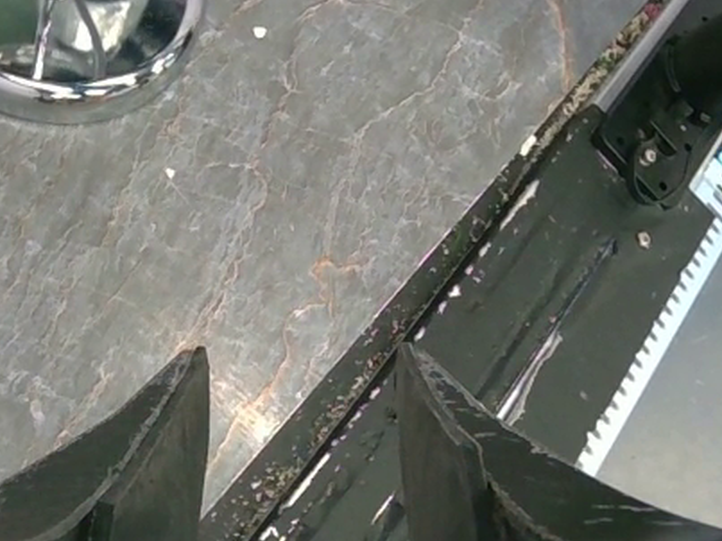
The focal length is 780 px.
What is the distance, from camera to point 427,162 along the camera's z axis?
1.440ft

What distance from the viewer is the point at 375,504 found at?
1.230ft

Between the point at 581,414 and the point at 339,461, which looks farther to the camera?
the point at 581,414

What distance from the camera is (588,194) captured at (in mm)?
481

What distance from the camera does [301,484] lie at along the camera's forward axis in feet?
1.191

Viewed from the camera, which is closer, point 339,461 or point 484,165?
point 339,461

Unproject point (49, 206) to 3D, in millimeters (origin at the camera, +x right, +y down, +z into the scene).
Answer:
(-142, -29, 345)

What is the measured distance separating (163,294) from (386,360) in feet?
0.386

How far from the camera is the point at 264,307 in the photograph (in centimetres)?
37.7

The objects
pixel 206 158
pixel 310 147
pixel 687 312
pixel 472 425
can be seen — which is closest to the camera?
pixel 472 425

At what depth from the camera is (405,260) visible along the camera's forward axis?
41.7 cm

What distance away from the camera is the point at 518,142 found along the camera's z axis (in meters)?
0.471

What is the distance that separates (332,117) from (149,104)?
3.87 inches

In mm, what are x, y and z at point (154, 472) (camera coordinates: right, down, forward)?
(-25, 24, 91)

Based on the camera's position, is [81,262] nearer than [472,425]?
No

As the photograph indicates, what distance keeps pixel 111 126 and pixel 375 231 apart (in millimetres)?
144

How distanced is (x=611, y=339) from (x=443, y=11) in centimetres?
21.9

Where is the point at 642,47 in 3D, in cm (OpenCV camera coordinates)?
(18.9, -15.1, 53.7)

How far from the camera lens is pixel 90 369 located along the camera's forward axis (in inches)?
13.19

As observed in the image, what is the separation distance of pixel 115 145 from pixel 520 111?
244 millimetres

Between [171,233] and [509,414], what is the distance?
199mm

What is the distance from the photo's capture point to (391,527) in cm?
37.5

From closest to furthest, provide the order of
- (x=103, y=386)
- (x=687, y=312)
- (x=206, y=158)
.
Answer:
(x=103, y=386)
(x=206, y=158)
(x=687, y=312)
